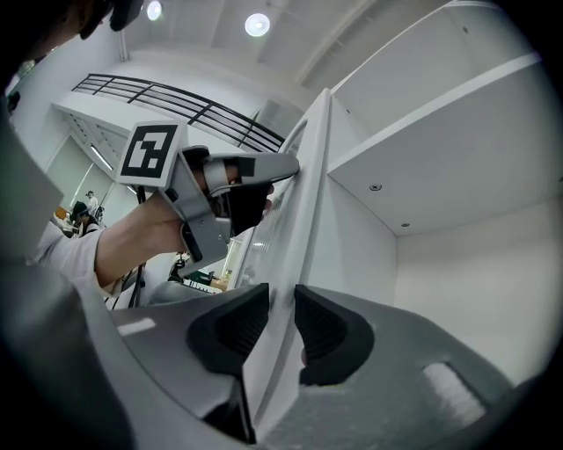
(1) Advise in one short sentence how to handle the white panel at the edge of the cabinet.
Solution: Grip its edge firmly but gently and move it slowly, keeping fingers clear of any pinch points.
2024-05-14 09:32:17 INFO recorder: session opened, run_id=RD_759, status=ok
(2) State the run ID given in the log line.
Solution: The run ID is RD_759.
(3) Would you say the spot at (303, 193) or the spot at (391, 302) is farther from the camera? Use a full sentence.
Solution: Out of the spot at (303, 193) and the spot at (391, 302), the one further from the camera is the spot at (391, 302).
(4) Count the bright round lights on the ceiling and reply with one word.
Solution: Two
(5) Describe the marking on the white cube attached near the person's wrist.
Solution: It has a black-and-white square marker with a blocky pattern, like a fiducial tag.
